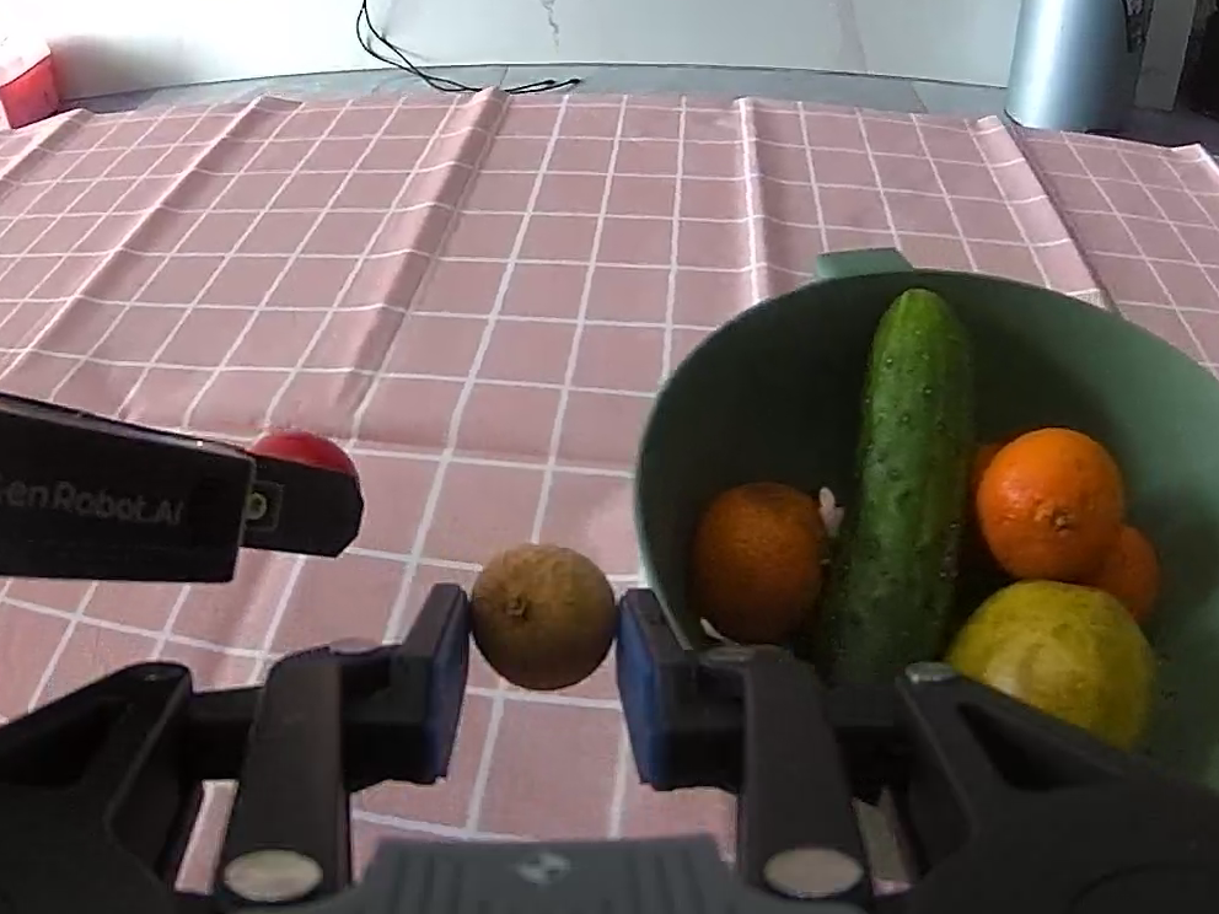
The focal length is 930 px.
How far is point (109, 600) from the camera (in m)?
0.295
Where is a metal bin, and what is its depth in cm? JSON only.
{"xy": [1083, 20], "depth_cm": 127.0}
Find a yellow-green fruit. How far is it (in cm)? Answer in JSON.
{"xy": [1058, 659], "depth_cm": 18.9}
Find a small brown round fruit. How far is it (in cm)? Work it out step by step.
Pixel: (544, 616)
Edge pixels: (543, 544), (543, 691)
Span in pixels = 691 − 544 = 147 px
Physical span ≈ 2.3 cm
Distance = focal length × physical span / span in pixels = 930 × 2.3 / 147 = 14.6 cm
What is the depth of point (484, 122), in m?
0.561
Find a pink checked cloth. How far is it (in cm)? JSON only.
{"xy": [315, 253], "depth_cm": 46.2}
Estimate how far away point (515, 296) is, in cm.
42.1
